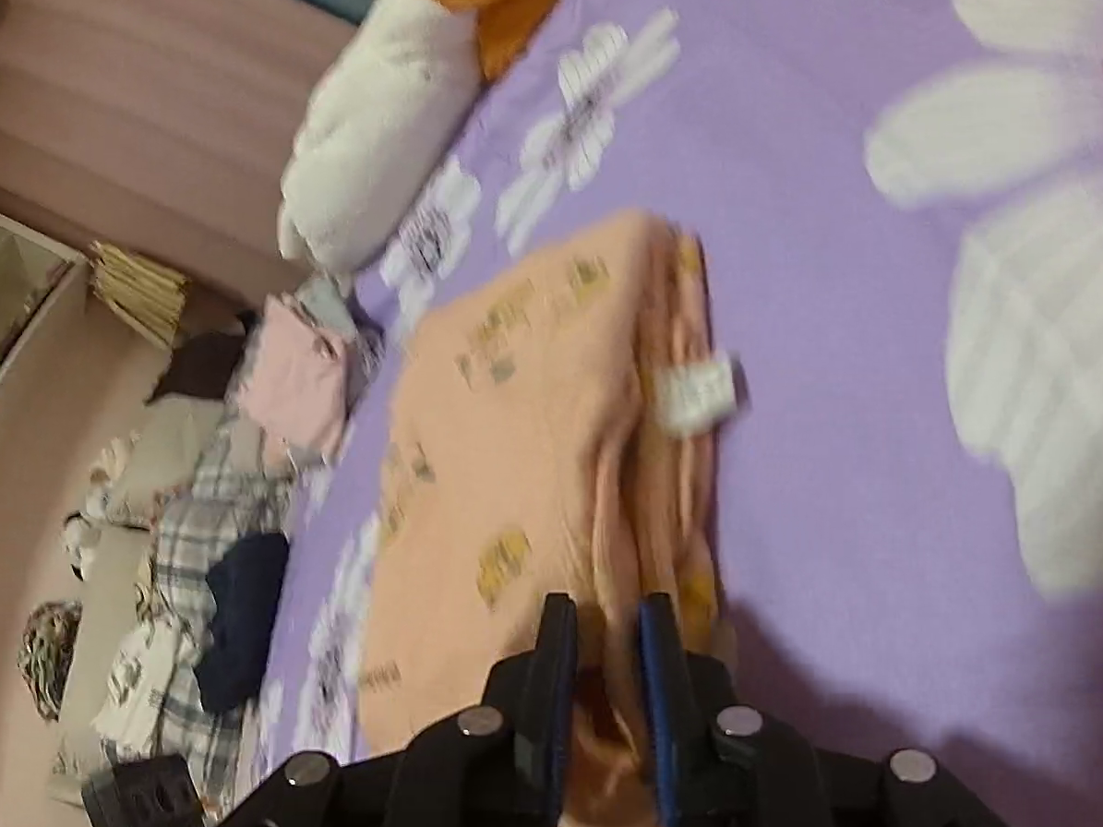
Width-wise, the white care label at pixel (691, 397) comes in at 2.4 centimeters.
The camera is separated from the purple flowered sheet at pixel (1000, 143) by 10.3 centimeters.
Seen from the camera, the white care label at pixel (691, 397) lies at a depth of 15.7 centimeters.
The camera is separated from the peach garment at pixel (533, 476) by 15.8 centimeters.
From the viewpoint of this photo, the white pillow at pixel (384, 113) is 51.5 centimeters away.
